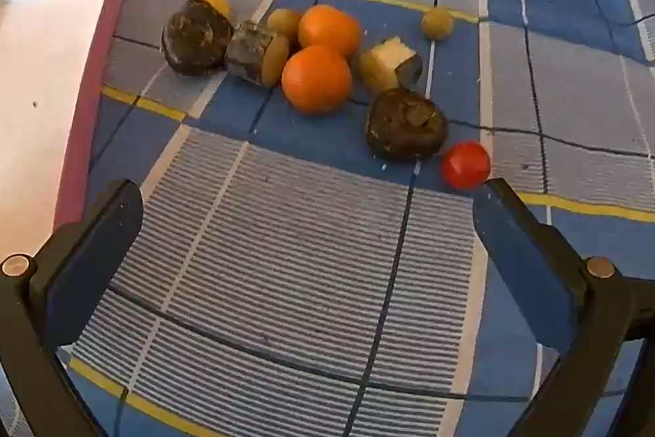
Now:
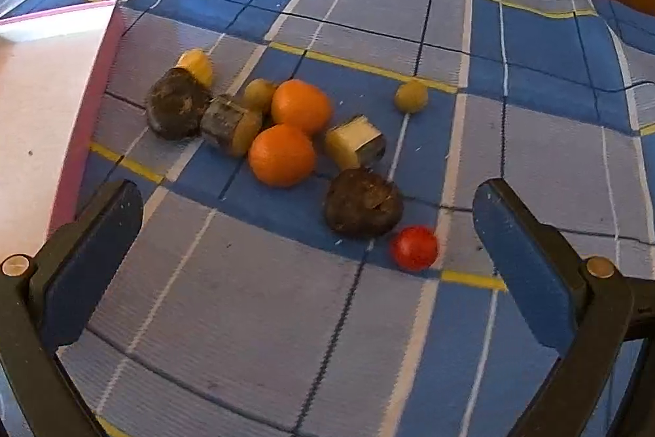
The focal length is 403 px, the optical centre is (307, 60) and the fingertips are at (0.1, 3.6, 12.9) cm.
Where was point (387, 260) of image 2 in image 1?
[438, 181]
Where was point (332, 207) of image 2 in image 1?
[376, 128]
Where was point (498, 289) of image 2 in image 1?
[551, 205]
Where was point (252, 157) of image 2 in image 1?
[285, 82]
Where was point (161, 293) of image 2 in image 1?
[194, 240]
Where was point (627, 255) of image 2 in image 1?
out of view
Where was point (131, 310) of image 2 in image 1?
[162, 262]
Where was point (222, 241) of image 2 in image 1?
[257, 176]
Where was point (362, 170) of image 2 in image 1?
[402, 89]
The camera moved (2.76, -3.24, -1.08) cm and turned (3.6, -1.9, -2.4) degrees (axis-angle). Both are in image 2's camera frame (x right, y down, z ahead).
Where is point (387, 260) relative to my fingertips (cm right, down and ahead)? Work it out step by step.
Match in image 1: (438, 181)
Lens distortion: large, but it has little effect on this depth
Without the rotation = (438, 181) rotated by (-3.6, 1.9, 2.4) degrees = (450, 217)
Disparity in x = 450 - 387 = 63 px
Pixels from centre = 450 - 307 = 143 px
Depth = (focal length · move right - pixels from centre · move ahead) / disparity = (403 · 2.76 - 143 · (-1.08)) / 63 = (1112.28 - (-154.44)) / 63 = 1266.72 / 63 = 20.1 cm
Right of the camera ≈ 4.4 cm
Down from the camera ≈ 11.1 cm
From the fingertips = (right, down, depth) - fingertips = (4.4, 11.1, 20.1) - (0.1, 3.6, 12.9) = (4.3, 7.5, 7.2) cm
Is that point where the fingertips would close? no
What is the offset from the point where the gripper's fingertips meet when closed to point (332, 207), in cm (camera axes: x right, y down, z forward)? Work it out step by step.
Match in image 1: (376, 128)
Lens distortion: small
Without the rotation = (376, 128) rotated by (-3.6, 1.9, 2.4) degrees = (387, 158)
Disparity in x = 387 - 332 = 55 px
Pixels from centre = 387 - 307 = 80 px
Depth = (focal length · move right - pixels from centre · move ahead) / disparity = (403 · 2.76 - 80 · (-1.08)) / 55 = (1112.28 - (-86.4)) / 55 = 1198.68 / 55 = 21.8 cm
Right of the camera ≈ 1.5 cm
Down from the camera ≈ 8.3 cm
From the fingertips = (right, down, depth) - fingertips = (1.5, 8.3, 21.8) - (0.1, 3.6, 12.9) = (1.4, 4.7, 8.9) cm
Is that point where the fingertips would close? no
